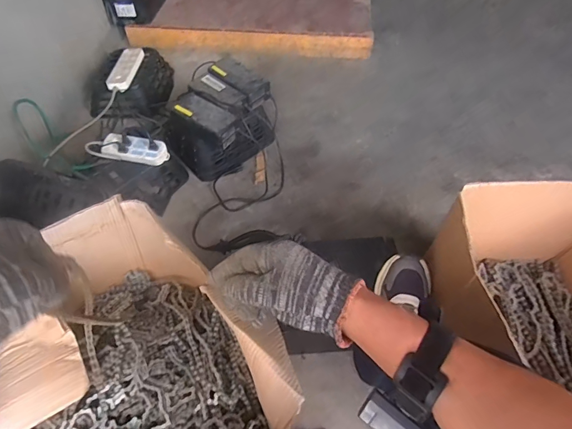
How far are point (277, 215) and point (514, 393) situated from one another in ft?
2.84

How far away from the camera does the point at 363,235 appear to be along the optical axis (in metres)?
1.13

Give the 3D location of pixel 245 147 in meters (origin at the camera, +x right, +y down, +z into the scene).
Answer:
(-0.126, -0.207, 1.188)

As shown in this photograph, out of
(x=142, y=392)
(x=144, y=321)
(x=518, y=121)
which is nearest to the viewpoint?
(x=142, y=392)

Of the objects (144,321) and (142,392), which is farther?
(144,321)

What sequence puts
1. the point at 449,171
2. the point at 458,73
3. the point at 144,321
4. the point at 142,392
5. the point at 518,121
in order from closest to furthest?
the point at 142,392, the point at 144,321, the point at 449,171, the point at 518,121, the point at 458,73

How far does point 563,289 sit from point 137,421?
88.3 centimetres

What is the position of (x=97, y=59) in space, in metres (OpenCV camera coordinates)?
(-0.743, -0.607, 1.460)

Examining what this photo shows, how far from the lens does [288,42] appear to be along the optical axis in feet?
4.94

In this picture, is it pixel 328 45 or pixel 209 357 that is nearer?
pixel 209 357

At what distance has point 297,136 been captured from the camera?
1443 millimetres

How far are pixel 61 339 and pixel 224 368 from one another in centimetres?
31.2

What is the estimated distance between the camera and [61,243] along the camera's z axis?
0.71 meters

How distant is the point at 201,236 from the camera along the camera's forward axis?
42.69 inches

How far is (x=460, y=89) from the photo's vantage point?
158.0 centimetres

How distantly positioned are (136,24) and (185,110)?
0.71m

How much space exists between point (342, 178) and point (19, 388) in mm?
955

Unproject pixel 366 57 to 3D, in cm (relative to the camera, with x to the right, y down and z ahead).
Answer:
(30.5, -60.1, 149.8)

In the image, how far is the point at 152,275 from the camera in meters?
0.89

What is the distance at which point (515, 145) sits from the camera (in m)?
1.32

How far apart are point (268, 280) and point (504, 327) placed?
0.38 metres

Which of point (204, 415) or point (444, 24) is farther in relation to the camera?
point (444, 24)

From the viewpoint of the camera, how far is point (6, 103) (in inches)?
40.84
